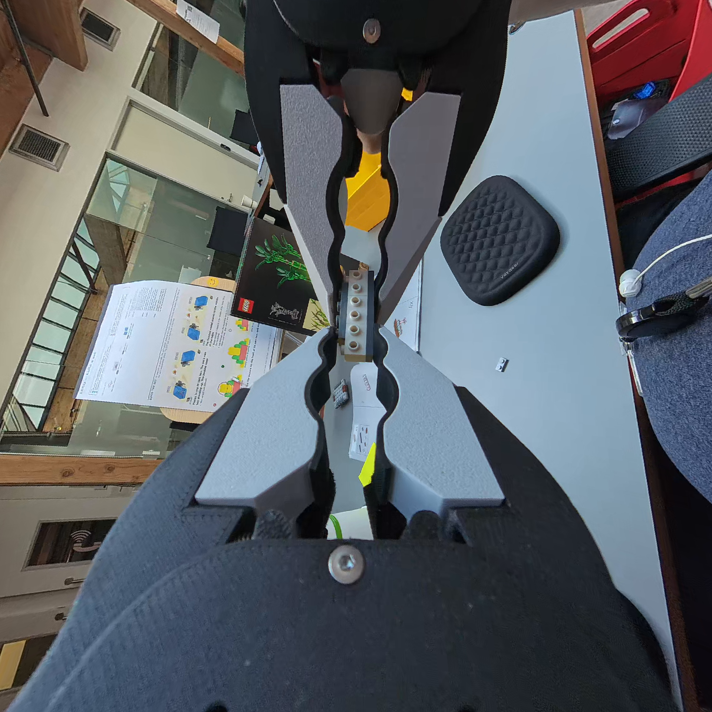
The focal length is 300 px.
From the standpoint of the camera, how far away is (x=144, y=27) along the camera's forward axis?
4452mm

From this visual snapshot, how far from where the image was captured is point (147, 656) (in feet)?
0.135

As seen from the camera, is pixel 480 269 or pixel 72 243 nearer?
pixel 480 269

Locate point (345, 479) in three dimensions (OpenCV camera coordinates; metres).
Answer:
(-0.020, 0.246, 0.593)

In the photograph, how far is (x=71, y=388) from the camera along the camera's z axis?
3.780m

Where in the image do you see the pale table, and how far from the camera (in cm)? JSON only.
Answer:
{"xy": [539, 424], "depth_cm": 31.5}

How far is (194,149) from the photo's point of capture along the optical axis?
15.139 feet

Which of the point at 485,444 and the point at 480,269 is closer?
the point at 485,444

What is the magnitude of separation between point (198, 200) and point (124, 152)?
97.8cm

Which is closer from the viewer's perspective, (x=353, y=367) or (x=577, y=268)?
(x=577, y=268)

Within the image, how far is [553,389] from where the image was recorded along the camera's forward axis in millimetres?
310

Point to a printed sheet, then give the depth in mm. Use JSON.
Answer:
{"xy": [165, 343], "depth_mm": 659}

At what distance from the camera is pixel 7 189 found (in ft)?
10.783

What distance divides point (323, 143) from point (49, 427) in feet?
16.494

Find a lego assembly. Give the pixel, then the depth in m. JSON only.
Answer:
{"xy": [356, 316], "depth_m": 0.140}

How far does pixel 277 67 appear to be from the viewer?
0.357ft

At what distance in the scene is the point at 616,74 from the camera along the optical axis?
87.1cm

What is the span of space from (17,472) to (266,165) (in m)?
2.899

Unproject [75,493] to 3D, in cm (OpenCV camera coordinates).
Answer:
(-332.5, 162.9, 354.1)

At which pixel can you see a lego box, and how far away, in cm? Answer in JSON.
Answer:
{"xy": [277, 277], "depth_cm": 59.5}

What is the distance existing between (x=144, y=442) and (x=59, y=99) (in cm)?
438.9
